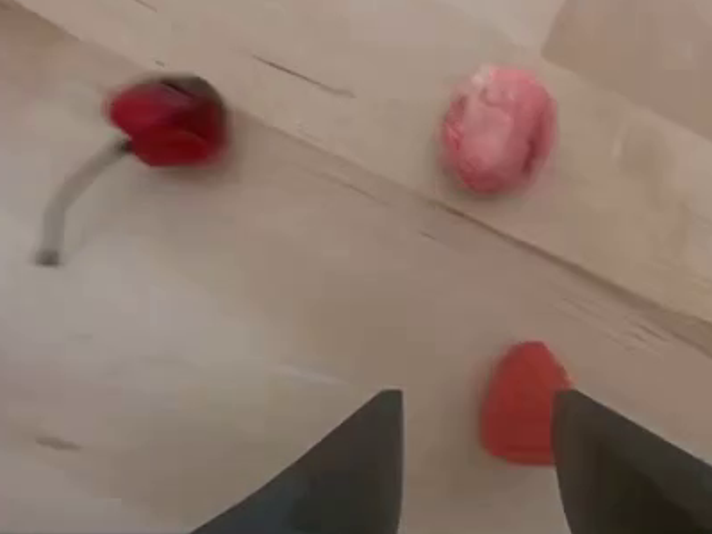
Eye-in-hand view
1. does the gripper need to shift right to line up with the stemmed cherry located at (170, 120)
No.
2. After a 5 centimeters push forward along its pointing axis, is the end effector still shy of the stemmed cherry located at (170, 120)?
No.
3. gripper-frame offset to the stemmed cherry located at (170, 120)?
Left 6.7 centimeters / up 5.0 centimeters / forward 3.6 centimeters.
